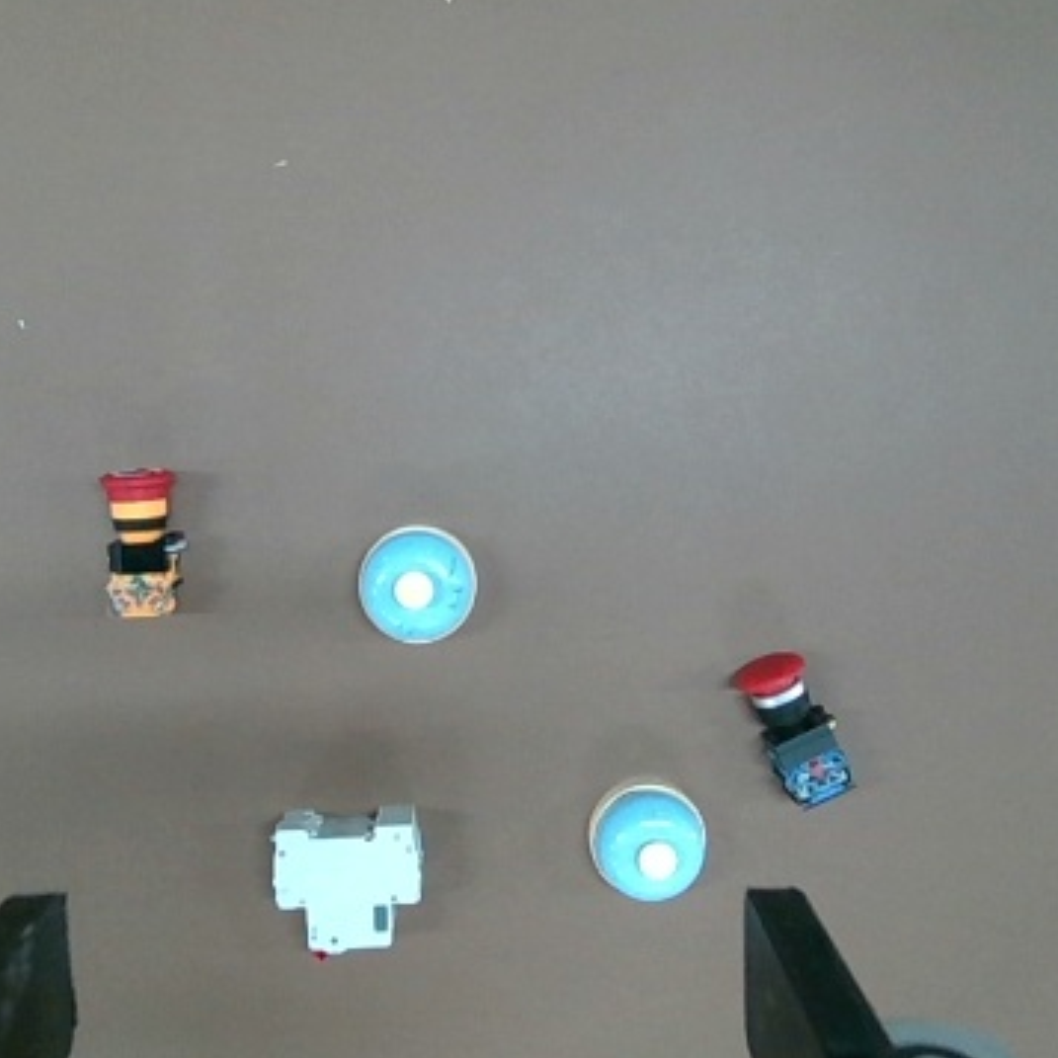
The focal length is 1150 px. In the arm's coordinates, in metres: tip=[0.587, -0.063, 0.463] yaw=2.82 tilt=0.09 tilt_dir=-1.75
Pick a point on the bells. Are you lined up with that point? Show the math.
Bells: at (413, 585)
Spot straight below the gripper: (464, 584)
Gap right in the picture ≈ -0.027 m
Gap up in the picture ≈ 0.001 m
Picture right, in the arm's axes = (cos(yaw), sin(yaw)) = (cos(2.82), sin(2.82)) = (-0.949, 0.316)
Picture up, in the arm's axes = (-sin(yaw), cos(yaw)) = (-0.316, -0.949)
Move = gap right * picture right + gap up * picture up = -0.027 * (-0.949, 0.316) + 0.001 * (-0.316, -0.949) = (0.025, -0.009) m
Target = tip + move = (0.587, -0.063) + (0.025, -0.009) = (0.612, -0.072) m
Distance to move = sqrt(0.025^2 + (-0.009)^2) = 0.027 m
Lined up (within 0.02 m)? 0.027 >= 0.02, so no
